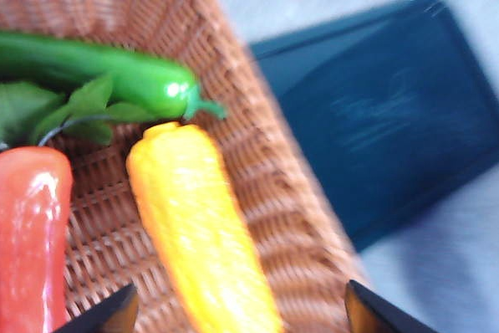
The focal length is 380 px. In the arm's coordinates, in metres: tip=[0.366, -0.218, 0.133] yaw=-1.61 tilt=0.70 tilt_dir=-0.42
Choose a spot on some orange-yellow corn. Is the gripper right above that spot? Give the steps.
Orange-yellow corn: pixel (207, 260)
Going straight down, the gripper lands at: (208, 298)
Gap right in the picture ≈ -0.001 m
Gap up in the picture ≈ 0.017 m
Picture right, in the arm's axes = (cos(yaw), sin(yaw)) = (cos(-1.61), sin(-1.61)) = (-0.039, -0.999)
Picture up, in the arm's axes = (-sin(yaw), cos(yaw)) = (0.999, -0.039)
Move = gap right * picture right + gap up * picture up = -0.001 * (-0.039, -0.999) + 0.017 * (0.999, -0.039) = (0.017, 0.000) m
Goal = tip + move = (0.366, -0.218) + (0.017, 0.000) = (0.383, -0.218) m
Distance to move = sqrt(0.017^2 + 0.000^2) = 0.017 m
Lined up (within 0.02 m)? 0.017 < 0.02, so yes
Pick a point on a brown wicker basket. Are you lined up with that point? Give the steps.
Brown wicker basket: pixel (295, 227)
Going straight down, the gripper lands at: (208, 298)
Gap right in the picture ≈ 0.046 m
Gap up in the picture ≈ 0.036 m
Picture right, in the arm's axes = (cos(yaw), sin(yaw)) = (cos(-1.61), sin(-1.61)) = (-0.039, -0.999)
Picture up, in the arm's axes = (-sin(yaw), cos(yaw)) = (0.999, -0.039)
Move = gap right * picture right + gap up * picture up = 0.046 * (-0.039, -0.999) + 0.036 * (0.999, -0.039) = (0.034, -0.047) m
Goal = tip + move = (0.366, -0.218) + (0.034, -0.047) = (0.400, -0.265) m
Distance to move = sqrt(0.034^2 + (-0.047)^2) = 0.058 m
Lined up (within 0.02 m)? 0.058 >= 0.02, so no
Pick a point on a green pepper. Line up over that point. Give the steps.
Green pepper: pixel (95, 70)
Going straight down, the gripper lands at: (208, 298)
Gap right in the picture ≈ -0.059 m
Gap up in the picture ≈ 0.111 m
Picture right, in the arm's axes = (cos(yaw), sin(yaw)) = (cos(-1.61), sin(-1.61)) = (-0.039, -0.999)
Picture up, in the arm's axes = (-sin(yaw), cos(yaw)) = (0.999, -0.039)
Move = gap right * picture right + gap up * picture up = -0.059 * (-0.039, -0.999) + 0.111 * (0.999, -0.039) = (0.113, 0.055) m
Goal = tip + move = (0.366, -0.218) + (0.113, 0.055) = (0.479, -0.163) m
Distance to move = sqrt(0.113^2 + 0.055^2) = 0.126 m
Already lined up (within 0.02 m)? 0.126 >= 0.02, so no
